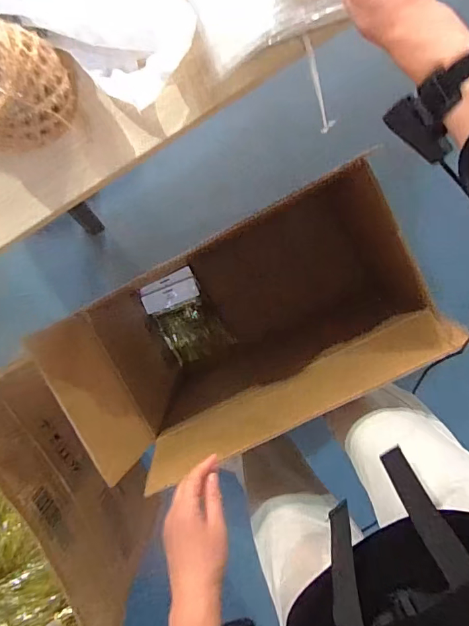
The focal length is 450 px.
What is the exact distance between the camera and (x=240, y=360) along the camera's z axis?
132.5 cm

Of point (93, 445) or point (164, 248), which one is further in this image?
point (164, 248)

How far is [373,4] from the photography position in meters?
0.389

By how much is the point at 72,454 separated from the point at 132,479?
0.215 metres

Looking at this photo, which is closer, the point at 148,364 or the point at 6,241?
the point at 6,241

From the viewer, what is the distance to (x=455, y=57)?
347 millimetres

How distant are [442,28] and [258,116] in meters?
0.984

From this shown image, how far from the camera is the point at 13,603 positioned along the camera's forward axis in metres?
0.954

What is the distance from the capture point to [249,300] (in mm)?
1276

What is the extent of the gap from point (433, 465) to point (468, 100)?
47.9cm

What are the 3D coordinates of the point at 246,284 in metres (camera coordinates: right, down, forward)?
(0.035, -0.081, 1.266)

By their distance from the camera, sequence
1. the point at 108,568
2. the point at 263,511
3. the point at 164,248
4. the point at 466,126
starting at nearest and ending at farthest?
the point at 466,126, the point at 263,511, the point at 108,568, the point at 164,248

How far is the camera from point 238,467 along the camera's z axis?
1.322 meters

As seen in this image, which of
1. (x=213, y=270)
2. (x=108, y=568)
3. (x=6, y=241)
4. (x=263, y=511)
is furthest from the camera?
(x=213, y=270)

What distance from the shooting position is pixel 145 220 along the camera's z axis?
1.386 m

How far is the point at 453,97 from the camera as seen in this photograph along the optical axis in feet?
1.175

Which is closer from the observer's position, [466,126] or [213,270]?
[466,126]

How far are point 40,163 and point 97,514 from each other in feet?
2.669

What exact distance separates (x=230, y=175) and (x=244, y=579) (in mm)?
1127

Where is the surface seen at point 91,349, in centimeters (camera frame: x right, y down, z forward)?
(-28.9, 7.2, 91.1)

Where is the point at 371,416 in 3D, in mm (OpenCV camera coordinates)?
(242, 182, 789)

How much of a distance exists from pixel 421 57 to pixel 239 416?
0.711 meters

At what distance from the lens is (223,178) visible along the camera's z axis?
136.5 cm
